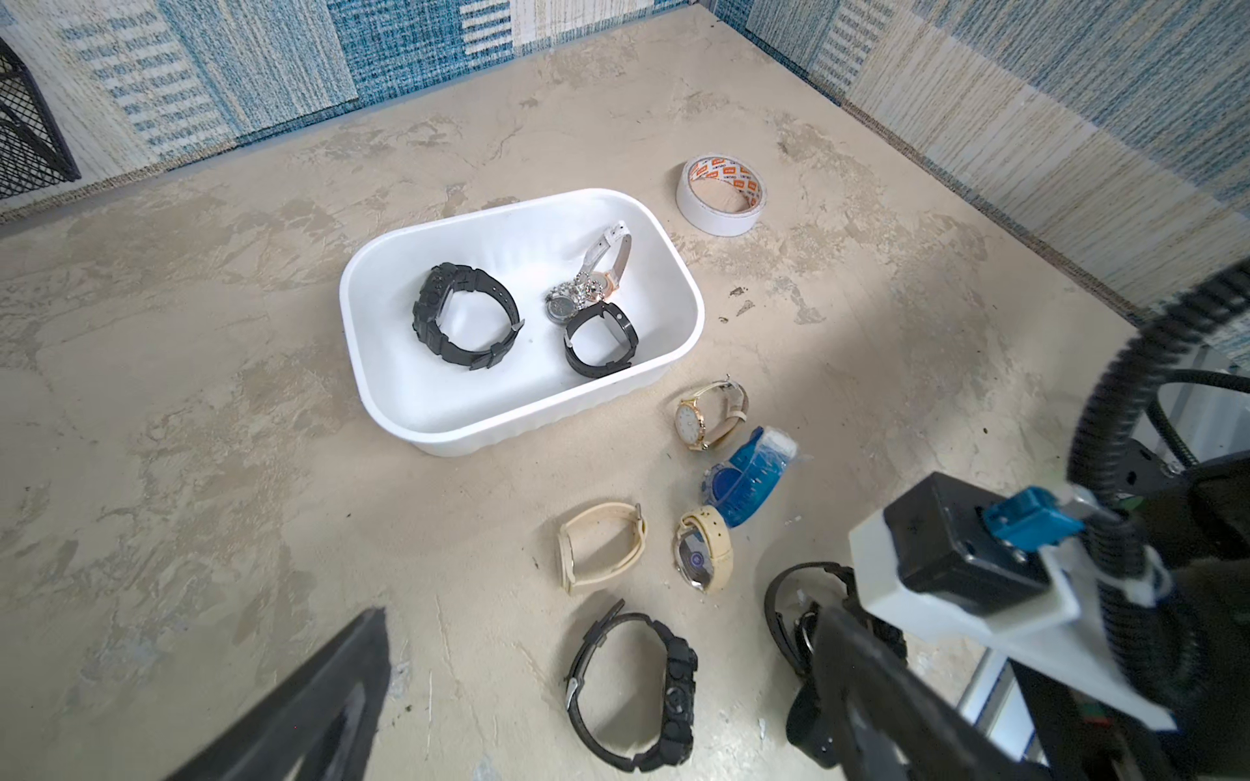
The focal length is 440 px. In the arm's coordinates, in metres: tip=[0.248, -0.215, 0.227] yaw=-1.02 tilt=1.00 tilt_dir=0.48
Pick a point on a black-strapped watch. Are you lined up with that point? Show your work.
Black-strapped watch: at (670, 752)
Where the gripper would land if lowered vertically: (565, 640)
Error right in the picture ≈ 0.053 m
Error up in the picture ≈ -0.047 m
Picture right, in the arm's axes = (cos(yaw), sin(yaw)) = (cos(-1.02), sin(-1.02)) = (0.523, -0.852)
Picture up, in the arm's axes = (-sin(yaw), cos(yaw)) = (0.852, 0.523)
Move = error right × picture right + error up × picture up = 0.053 × (0.523, -0.852) + (-0.047) × (0.852, 0.523) = (-0.012, -0.070) m
Target = tip + move = (0.248, -0.215) + (-0.012, -0.070) = (0.236, -0.285) m
Length of the move = √((-0.012)² + (-0.070)²) = 0.071 m
Lined up (within 0.02 m)? 0.071 ≥ 0.02, so no
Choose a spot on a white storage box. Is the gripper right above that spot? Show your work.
White storage box: at (449, 408)
Where the gripper would land if lowered vertically: (565, 640)
Error right in the picture ≈ -0.094 m
Error up in the picture ≈ 0.142 m
Picture right, in the arm's axes = (cos(yaw), sin(yaw)) = (cos(-1.02), sin(-1.02)) = (0.523, -0.852)
Picture up, in the arm's axes = (-sin(yaw), cos(yaw)) = (0.852, 0.523)
Move = error right × picture right + error up × picture up = -0.094 × (0.523, -0.852) + 0.142 × (0.852, 0.523) = (0.072, 0.154) m
Target = tip + move = (0.248, -0.215) + (0.072, 0.154) = (0.320, -0.061) m
Length of the move = √(0.072² + 0.154²) = 0.170 m
Lined up (within 0.02 m)? 0.170 ≥ 0.02, so no
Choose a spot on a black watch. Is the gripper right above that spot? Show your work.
Black watch: at (605, 310)
Where the gripper would land if lowered vertically: (565, 640)
Error right in the picture ≈ 0.021 m
Error up in the picture ≈ 0.219 m
Picture right, in the arm's axes = (cos(yaw), sin(yaw)) = (cos(-1.02), sin(-1.02)) = (0.523, -0.852)
Picture up, in the arm's axes = (-sin(yaw), cos(yaw)) = (0.852, 0.523)
Move = error right × picture right + error up × picture up = 0.021 × (0.523, -0.852) + 0.219 × (0.852, 0.523) = (0.198, 0.097) m
Target = tip + move = (0.248, -0.215) + (0.198, 0.097) = (0.446, -0.118) m
Length of the move = √(0.198² + 0.097²) = 0.220 m
Lined up (within 0.02 m)? 0.220 ≥ 0.02, so no
